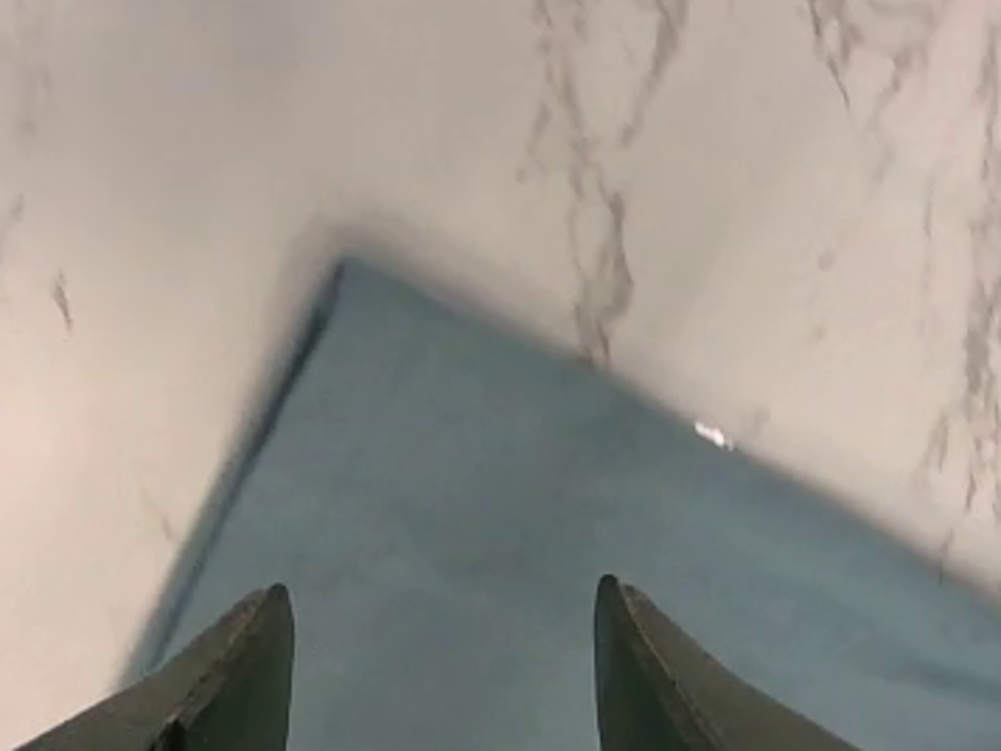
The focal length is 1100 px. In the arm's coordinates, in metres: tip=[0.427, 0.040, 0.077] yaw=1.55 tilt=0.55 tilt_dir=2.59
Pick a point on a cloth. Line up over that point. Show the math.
Cloth: at (438, 480)
Going straight down, the gripper lands at: (337, 445)
Offset right in the picture ≈ 0.019 m
Offset up in the picture ≈ -0.010 m
Picture right, in the arm's axes = (cos(yaw), sin(yaw)) = (cos(1.55), sin(1.55)) = (0.021, 1.000)
Picture up, in the arm's axes = (-sin(yaw), cos(yaw)) = (-1.000, 0.021)
Move = offset right * picture right + offset up * picture up = 0.019 * (0.021, 1.000) + (-0.010) * (-1.000, 0.021) = (0.010, 0.019) m
New position = tip + move = (0.427, 0.040) + (0.010, 0.019) = (0.437, 0.059) m
Length of the move = sqrt(0.010^2 + 0.019^2) = 0.021 m
Lined up already (within 0.02 m)? 0.021 >= 0.02, so no
